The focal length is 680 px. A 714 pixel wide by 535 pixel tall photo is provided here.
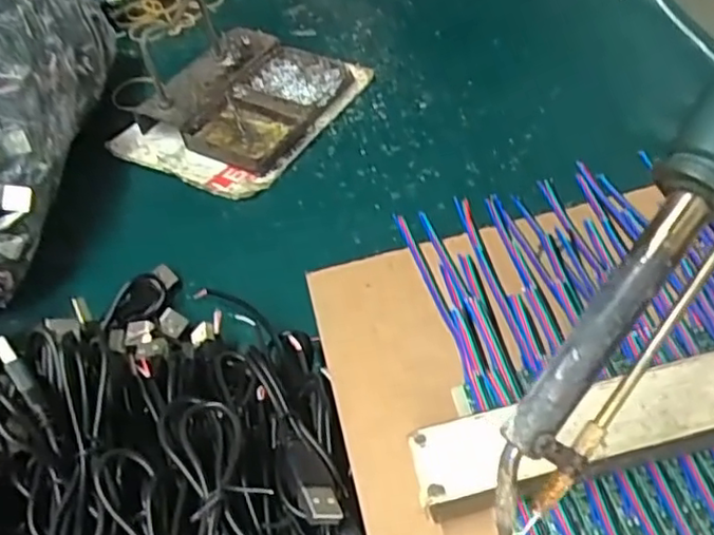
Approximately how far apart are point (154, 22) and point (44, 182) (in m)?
0.24

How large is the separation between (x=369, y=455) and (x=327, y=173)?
0.21 metres

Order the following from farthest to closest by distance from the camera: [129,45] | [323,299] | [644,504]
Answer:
[129,45] > [323,299] > [644,504]

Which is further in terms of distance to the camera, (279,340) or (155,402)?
(279,340)

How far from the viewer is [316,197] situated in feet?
1.35

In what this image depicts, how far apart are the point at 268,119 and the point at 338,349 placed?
209 millimetres

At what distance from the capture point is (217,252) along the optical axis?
0.39 metres

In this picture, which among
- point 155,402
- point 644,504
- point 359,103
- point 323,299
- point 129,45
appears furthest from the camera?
point 129,45

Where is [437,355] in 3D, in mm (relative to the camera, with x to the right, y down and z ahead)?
(34, 37, 284)

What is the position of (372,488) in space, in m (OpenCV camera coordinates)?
(0.006, 0.081, 0.250)

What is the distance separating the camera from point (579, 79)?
457mm

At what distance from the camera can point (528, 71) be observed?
1.543 feet

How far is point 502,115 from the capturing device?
0.44m

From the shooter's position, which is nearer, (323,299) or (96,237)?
(323,299)

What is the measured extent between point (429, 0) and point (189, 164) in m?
0.25

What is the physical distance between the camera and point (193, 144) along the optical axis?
440mm

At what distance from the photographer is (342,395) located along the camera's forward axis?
280mm

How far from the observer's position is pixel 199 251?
389mm

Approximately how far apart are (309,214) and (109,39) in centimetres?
21.6

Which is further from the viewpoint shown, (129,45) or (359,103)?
(129,45)

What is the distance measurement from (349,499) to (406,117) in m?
0.28

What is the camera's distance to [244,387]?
28.8 centimetres

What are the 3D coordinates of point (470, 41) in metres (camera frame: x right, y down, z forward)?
(0.084, -0.167, 0.504)
